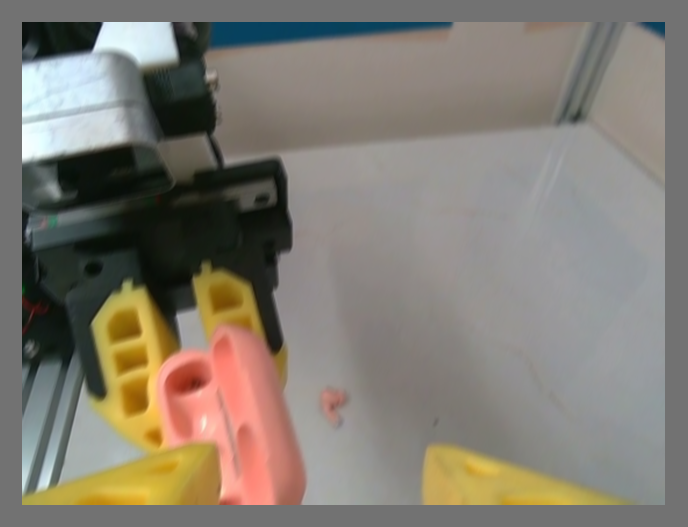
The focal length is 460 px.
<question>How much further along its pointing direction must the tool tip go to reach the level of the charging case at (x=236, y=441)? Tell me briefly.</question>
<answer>3.3 centimetres from the fingertips.</answer>
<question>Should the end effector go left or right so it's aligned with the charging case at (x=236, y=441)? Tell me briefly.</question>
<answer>Left, no doubt.</answer>
